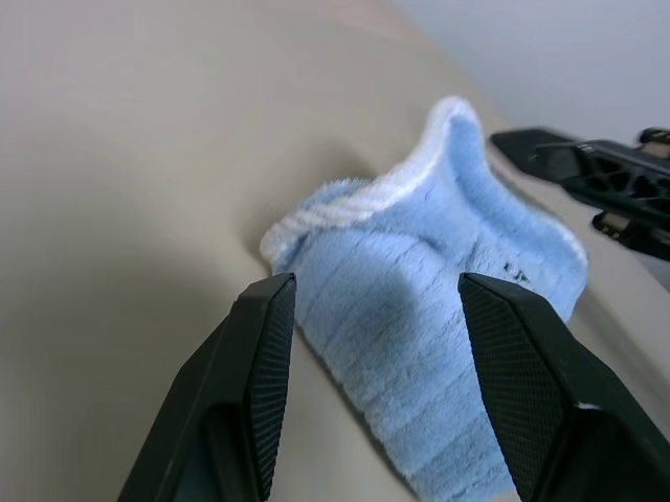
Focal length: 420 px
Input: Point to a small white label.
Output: I can't tell, because I don't see any small white label.
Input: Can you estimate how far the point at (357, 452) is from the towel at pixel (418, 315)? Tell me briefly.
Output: Estimated: 5.5 cm.
